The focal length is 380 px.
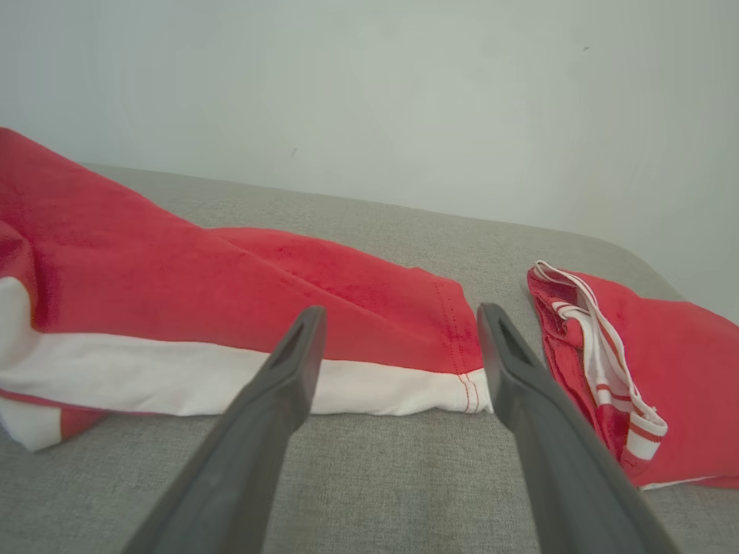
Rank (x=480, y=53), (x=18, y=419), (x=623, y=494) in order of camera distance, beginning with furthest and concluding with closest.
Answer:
1. (x=480, y=53)
2. (x=18, y=419)
3. (x=623, y=494)

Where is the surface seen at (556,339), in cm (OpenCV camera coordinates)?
(12.8, 4.2, 24.3)

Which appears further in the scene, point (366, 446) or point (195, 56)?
point (195, 56)

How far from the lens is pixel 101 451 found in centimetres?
17.5

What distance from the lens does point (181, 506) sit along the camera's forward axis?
5.7 cm

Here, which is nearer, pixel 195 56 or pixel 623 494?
pixel 623 494

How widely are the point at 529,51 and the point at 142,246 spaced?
1.768 feet

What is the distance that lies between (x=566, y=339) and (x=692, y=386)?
0.08 m

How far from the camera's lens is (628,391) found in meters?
0.17

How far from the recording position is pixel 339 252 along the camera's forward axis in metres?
0.25

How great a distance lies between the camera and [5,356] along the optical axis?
0.551ft

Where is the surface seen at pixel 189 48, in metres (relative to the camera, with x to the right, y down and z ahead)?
(-0.238, -0.305, 0.551)

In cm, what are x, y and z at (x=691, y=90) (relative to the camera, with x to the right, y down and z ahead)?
(46.8, -27.5, 50.7)

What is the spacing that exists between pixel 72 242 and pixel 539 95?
1.863ft

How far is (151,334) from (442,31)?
1.698 feet

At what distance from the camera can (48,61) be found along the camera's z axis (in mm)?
571

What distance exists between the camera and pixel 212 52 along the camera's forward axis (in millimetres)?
551

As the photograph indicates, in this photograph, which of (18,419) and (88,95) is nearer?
(18,419)

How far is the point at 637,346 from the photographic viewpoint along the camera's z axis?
0.720 feet

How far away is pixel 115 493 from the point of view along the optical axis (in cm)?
16.2

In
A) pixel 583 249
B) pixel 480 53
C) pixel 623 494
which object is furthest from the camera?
pixel 480 53

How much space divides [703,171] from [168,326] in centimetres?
76.2

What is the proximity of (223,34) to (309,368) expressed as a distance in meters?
0.59
